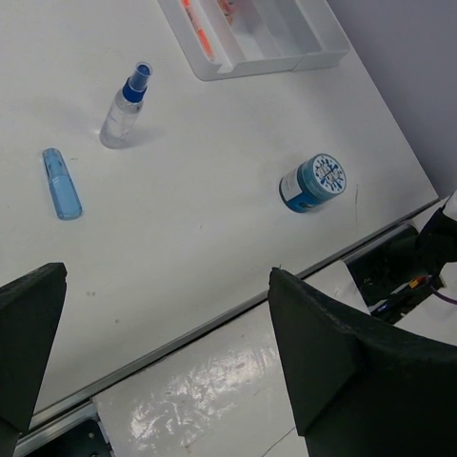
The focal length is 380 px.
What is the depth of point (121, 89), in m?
0.385
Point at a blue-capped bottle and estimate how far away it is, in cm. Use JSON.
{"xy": [128, 104], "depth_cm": 38.9}
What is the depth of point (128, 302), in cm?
41.1
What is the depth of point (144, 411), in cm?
37.4
